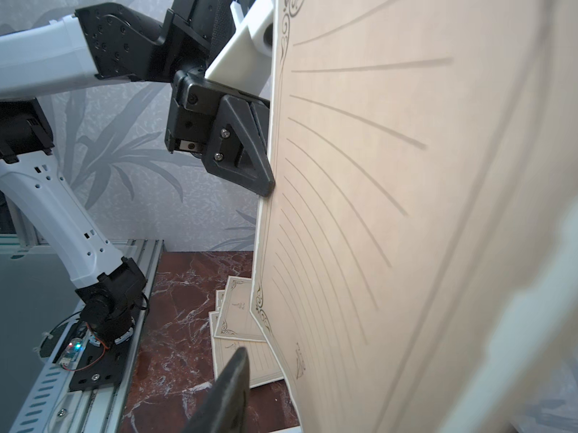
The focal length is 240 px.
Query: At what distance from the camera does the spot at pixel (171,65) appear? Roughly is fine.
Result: 27 cm
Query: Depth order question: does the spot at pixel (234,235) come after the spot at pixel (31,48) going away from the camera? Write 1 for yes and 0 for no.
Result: 1
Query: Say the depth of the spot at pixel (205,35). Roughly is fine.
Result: 24 cm
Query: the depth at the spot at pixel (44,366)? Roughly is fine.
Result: 43 cm
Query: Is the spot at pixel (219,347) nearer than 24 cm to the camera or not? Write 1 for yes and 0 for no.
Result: 0
